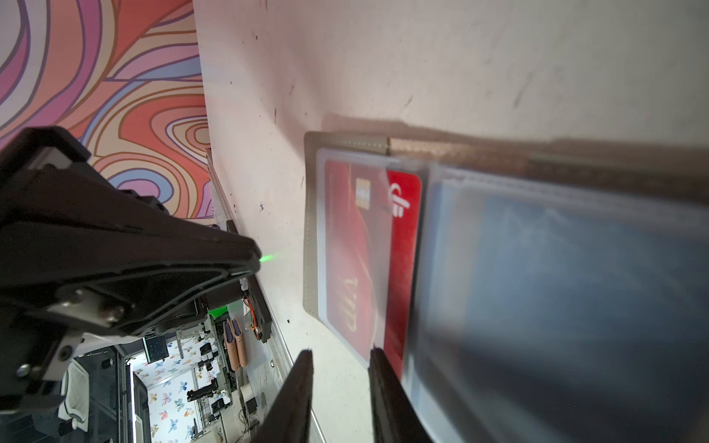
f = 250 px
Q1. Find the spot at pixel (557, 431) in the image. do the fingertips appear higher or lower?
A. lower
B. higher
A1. B

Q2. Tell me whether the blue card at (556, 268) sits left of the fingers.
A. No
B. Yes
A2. A

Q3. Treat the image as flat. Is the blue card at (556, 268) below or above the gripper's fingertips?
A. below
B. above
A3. B

